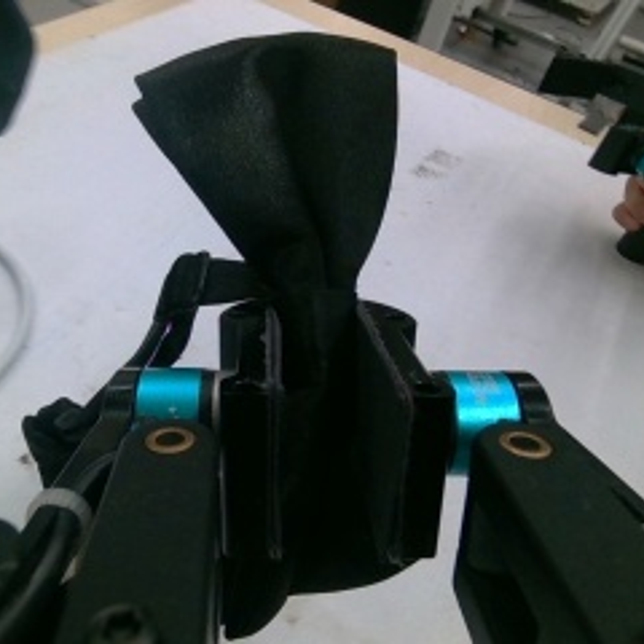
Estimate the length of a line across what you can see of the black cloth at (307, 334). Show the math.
True size ≈ 8.3 cm
Opposite edges: (257, 40), (351, 587)
Size in pixels = √((351 − 257)² + (587 − 40)²) = 555 px
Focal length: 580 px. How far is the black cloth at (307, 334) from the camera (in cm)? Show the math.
Distance from the camera = focal length × true size ÷ size in pixels = 580 × 8.3 ÷ 555 = 8.7 cm
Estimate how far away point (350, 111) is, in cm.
8.7
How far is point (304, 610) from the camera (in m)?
0.212
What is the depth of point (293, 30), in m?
0.547
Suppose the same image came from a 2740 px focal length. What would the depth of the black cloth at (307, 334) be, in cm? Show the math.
Distance from the camera = focal length × true size ÷ size in pixels = 2740 × 8.3 ÷ 555 = 41.0 cm
